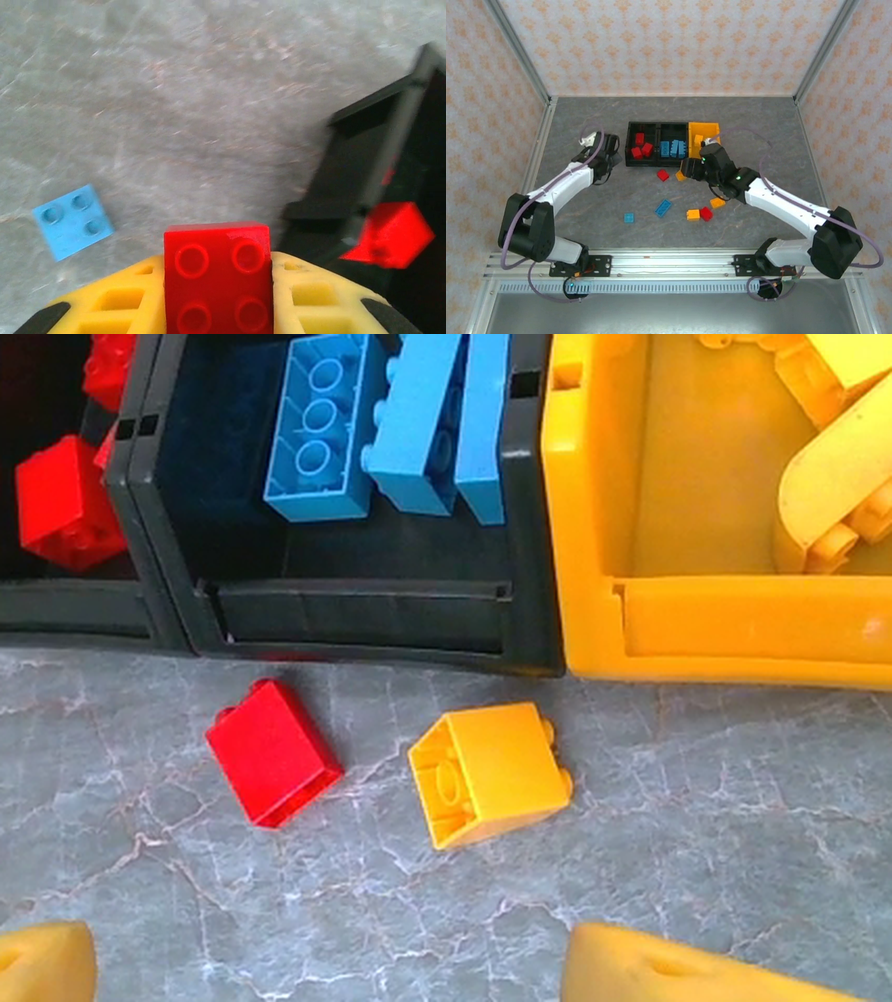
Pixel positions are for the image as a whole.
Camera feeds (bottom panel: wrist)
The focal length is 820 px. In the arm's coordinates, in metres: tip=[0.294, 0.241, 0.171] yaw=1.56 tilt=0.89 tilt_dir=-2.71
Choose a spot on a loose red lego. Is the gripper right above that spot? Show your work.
Loose red lego: pixel (272, 752)
Spot straight below the gripper: (594, 943)
Gap right in the image ~ -0.094 m
Gap up in the image ~ 0.059 m
Image right, in the arm's axes = (cos(yaw), sin(yaw)) = (cos(1.56), sin(1.56)) = (0.011, 1.000)
Image up, in the arm's axes = (-sin(yaw), cos(yaw)) = (-1.000, 0.011)
Move = gap right * image right + gap up * image up = -0.094 * (0.011, 1.000) + 0.059 * (-1.000, 0.011) = (-0.060, -0.093) m
Goal = tip + move = (0.294, 0.241) + (-0.060, -0.093) = (0.234, 0.148) m
Length of the move = sqrt((-0.060)**2 + (-0.093)**2) = 0.111 m
Lined up (within 0.02 m)? 0.111 >= 0.02, so no
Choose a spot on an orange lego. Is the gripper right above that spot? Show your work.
Orange lego: pixel (489, 773)
Spot straight below the gripper: (594, 943)
Gap right in the image ~ -0.018 m
Gap up in the image ~ 0.044 m
Image right, in the arm's axes = (cos(yaw), sin(yaw)) = (cos(1.56), sin(1.56)) = (0.011, 1.000)
Image up, in the arm's axes = (-sin(yaw), cos(yaw)) = (-1.000, 0.011)
Move = gap right * image right + gap up * image up = -0.018 * (0.011, 1.000) + 0.044 * (-1.000, 0.011) = (-0.044, -0.018) m
Goal = tip + move = (0.294, 0.241) + (-0.044, -0.018) = (0.250, 0.223) m
Length of the move = sqrt((-0.044)**2 + (-0.018)**2) = 0.048 m
Lined up (within 0.02 m)? 0.048 >= 0.02, so no
